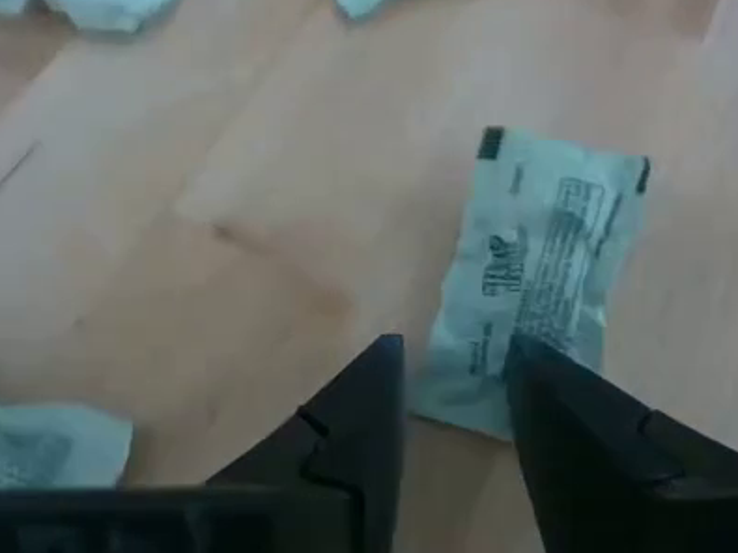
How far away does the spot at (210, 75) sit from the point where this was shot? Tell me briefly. 13.8 cm.
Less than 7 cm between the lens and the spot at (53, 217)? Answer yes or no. No.
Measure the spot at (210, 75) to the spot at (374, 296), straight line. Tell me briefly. About 6.5 cm, straight-line.
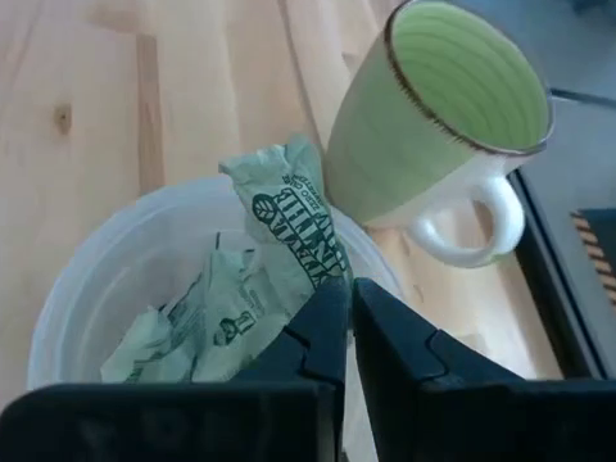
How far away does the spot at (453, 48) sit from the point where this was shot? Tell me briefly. 20.4 cm.
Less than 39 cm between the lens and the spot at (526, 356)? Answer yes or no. Yes.
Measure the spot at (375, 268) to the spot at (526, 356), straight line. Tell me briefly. About 17.3 cm, straight-line.
